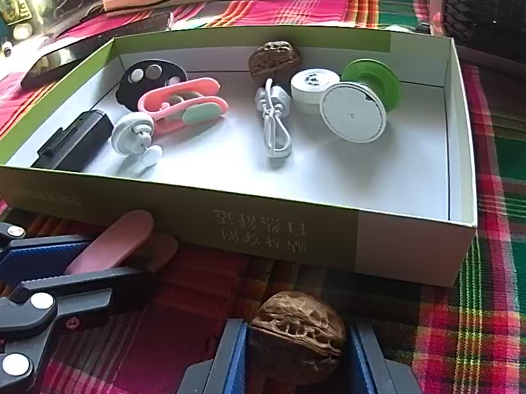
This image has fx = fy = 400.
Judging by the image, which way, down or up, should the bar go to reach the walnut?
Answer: Down
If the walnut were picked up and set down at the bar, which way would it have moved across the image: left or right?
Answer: Left
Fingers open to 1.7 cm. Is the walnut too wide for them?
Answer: Yes
